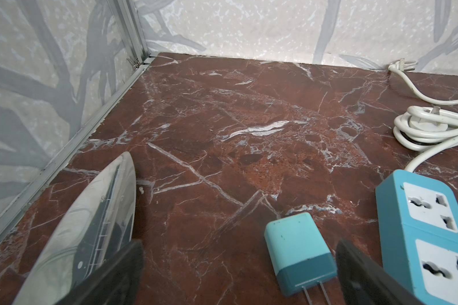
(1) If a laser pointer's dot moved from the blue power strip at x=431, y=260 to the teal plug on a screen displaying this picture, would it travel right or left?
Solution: left
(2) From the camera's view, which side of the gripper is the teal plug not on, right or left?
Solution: left
